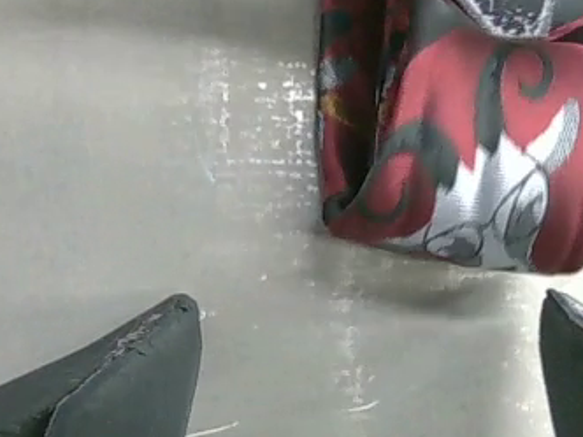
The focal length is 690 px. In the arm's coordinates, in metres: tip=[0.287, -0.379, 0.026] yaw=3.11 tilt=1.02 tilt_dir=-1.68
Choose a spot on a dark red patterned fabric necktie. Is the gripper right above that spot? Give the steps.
Dark red patterned fabric necktie: pixel (471, 148)
Where the gripper would land: (361, 312)
Error right in the image: about 0.016 m
Error up in the image: about 0.030 m
Image right, in the arm's axes = (cos(yaw), sin(yaw)) = (cos(3.11), sin(3.11)) = (-1.000, 0.032)
Image up, in the arm's axes = (-sin(yaw), cos(yaw)) = (-0.032, -1.000)
Move = error right * image right + error up * image up = 0.016 * (-1.000, 0.032) + 0.030 * (-0.032, -1.000) = (-0.017, -0.029) m
Goal = tip + move = (0.287, -0.379) + (-0.017, -0.029) = (0.270, -0.408) m
Distance to move = sqrt((-0.017)^2 + (-0.029)^2) = 0.034 m
Lined up (within 0.02 m)? 0.034 >= 0.02, so no
